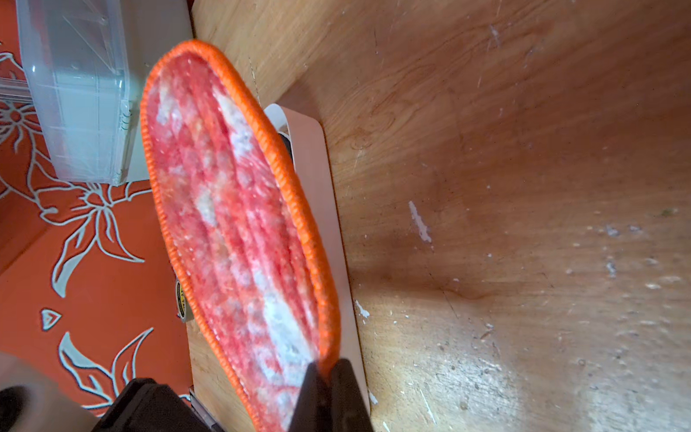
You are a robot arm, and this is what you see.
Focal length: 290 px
Operator: Which lies at a shorter distance from the camera: the spot at pixel x=625, y=41 or the spot at pixel x=38, y=246?
Robot: spot at pixel x=625, y=41
Operator: Quick check: how far is the spot at pixel x=574, y=169 from the spot at pixel x=349, y=425? (in metres) Just the number.
Robot: 0.137
Operator: Find the real distance, not the image one, between the spot at pixel x=38, y=246 and the spot at pixel x=388, y=237. (in metres) Just the number.
Robot: 0.822
Operator: Camera-wise, the spot at pixel x=388, y=237 or the spot at pixel x=12, y=301, which is closer?
Robot: spot at pixel x=388, y=237
Operator: Checking: how far is the spot at pixel x=625, y=41 from the spot at pixel x=141, y=192? (in metres) Just the number.
Robot: 0.927
Operator: What is the distance between the camera and the spot at pixel x=574, y=169? (in metres) Just the number.
Robot: 0.136
Operator: Identify the one closer to the camera: the spot at pixel x=141, y=192 or the spot at pixel x=349, y=425.
Robot: spot at pixel x=349, y=425
